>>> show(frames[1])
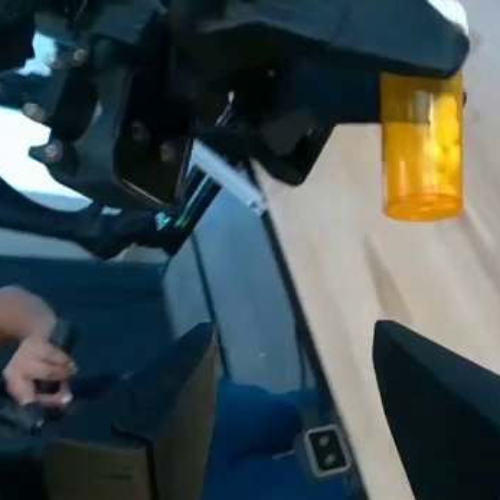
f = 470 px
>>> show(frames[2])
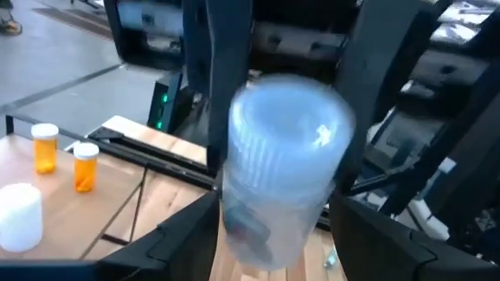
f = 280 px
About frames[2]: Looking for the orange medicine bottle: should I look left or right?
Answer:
left
